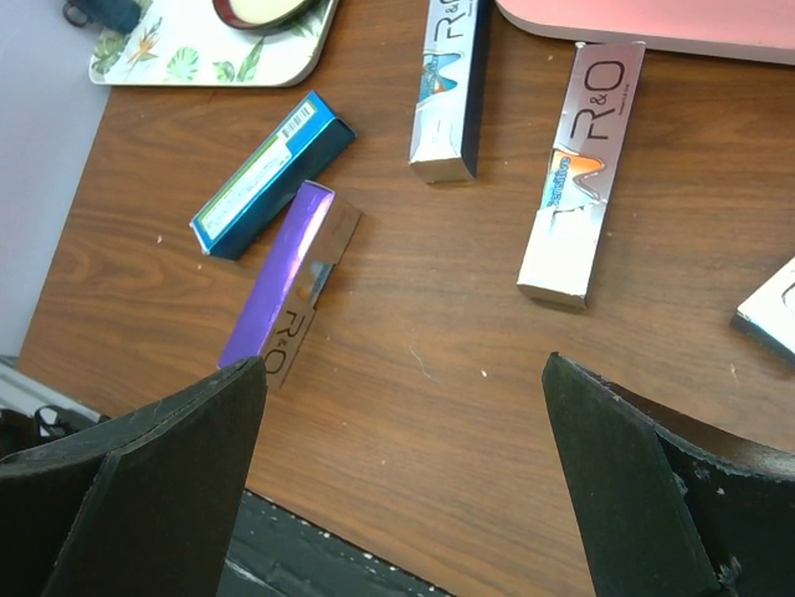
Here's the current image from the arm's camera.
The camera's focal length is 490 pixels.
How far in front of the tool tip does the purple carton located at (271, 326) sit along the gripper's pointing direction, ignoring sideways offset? 0.17 m
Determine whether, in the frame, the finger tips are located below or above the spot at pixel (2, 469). above
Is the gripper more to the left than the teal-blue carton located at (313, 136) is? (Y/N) N
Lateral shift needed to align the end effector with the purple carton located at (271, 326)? left: 0.12 m
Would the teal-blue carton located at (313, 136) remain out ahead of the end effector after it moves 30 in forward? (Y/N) N
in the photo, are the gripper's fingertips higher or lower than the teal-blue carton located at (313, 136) lower
